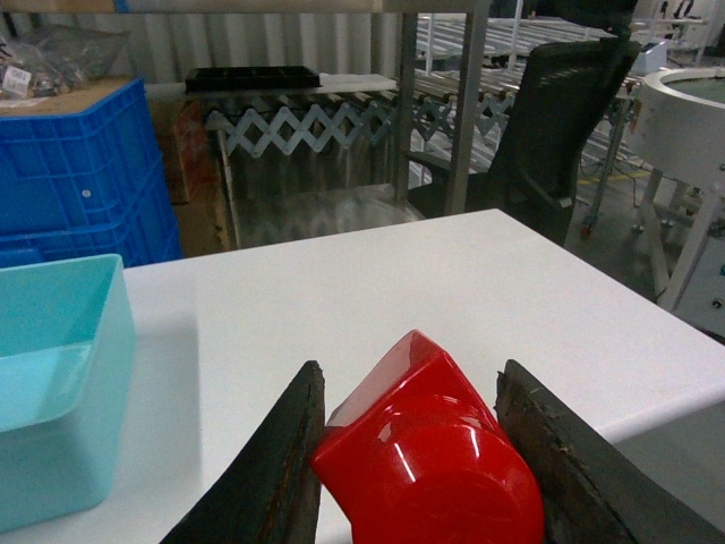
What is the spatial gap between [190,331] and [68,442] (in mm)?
241

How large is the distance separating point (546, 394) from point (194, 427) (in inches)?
15.92

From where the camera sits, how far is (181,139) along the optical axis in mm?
1092

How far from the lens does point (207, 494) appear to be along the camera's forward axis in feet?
0.212

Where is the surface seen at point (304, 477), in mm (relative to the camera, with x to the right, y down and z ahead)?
(-12, 35, 83)

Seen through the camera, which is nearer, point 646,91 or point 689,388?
point 689,388

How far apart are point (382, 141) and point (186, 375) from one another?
7.130 ft

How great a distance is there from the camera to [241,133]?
1.566m

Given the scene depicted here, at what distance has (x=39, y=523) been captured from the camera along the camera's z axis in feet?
1.127

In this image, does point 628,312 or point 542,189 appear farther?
point 542,189

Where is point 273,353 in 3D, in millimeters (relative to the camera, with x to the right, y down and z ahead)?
(-106, 78, 512)

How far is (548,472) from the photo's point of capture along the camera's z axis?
0.259ft

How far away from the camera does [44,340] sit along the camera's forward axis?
0.498 m

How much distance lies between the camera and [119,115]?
0.755 metres

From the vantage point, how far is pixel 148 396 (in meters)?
0.453

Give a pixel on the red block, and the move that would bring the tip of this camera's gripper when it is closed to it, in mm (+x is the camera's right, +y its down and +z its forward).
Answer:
(424, 455), offset (-1, 3, -32)

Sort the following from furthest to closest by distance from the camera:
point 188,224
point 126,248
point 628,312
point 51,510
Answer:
1. point 188,224
2. point 126,248
3. point 628,312
4. point 51,510

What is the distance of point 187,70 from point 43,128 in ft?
5.442

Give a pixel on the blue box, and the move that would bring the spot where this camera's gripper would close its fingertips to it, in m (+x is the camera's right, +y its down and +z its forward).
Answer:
[58,385], offset (-0.321, 0.080, 0.358)
